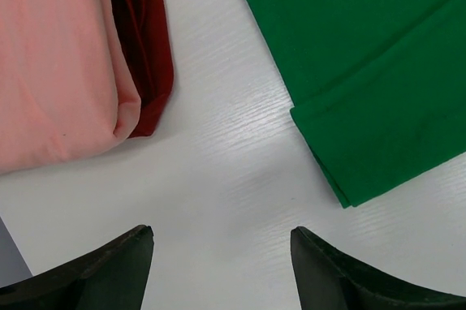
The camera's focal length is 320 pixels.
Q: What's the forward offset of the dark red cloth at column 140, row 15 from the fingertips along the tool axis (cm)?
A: 14.7 centimetres.
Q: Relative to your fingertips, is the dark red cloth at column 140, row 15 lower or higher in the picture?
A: Higher.
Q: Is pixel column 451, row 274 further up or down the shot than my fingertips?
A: Down.
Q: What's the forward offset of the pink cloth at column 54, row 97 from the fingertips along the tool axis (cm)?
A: 9.0 centimetres.
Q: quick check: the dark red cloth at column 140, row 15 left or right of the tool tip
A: Left.
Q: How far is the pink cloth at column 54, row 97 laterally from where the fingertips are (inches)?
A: Left 4.1 inches.
